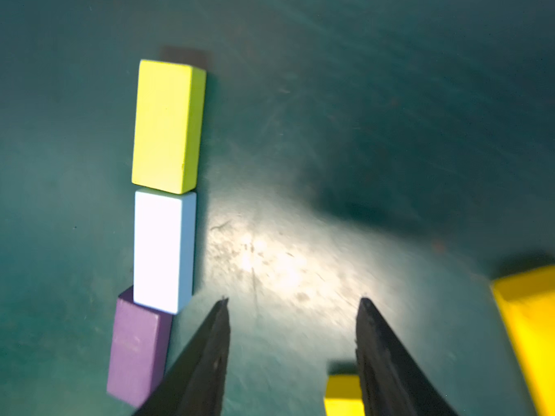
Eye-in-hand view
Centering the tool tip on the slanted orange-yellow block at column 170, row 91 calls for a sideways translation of 5.6 cm left.
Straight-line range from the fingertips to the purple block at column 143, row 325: 10.2 cm.
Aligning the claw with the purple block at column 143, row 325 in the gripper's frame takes 8.0 cm left and 5.3 cm down.
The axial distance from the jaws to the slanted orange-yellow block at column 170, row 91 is 7.0 cm.
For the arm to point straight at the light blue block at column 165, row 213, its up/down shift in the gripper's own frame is 0.6 cm up.
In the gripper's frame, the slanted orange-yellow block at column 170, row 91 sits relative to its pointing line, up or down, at 6.0 cm up.
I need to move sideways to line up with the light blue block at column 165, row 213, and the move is 6.2 cm left.
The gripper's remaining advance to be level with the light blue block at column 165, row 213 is 5.3 cm.
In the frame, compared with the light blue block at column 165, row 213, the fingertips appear lower.
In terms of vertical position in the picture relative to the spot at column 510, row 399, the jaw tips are further up.
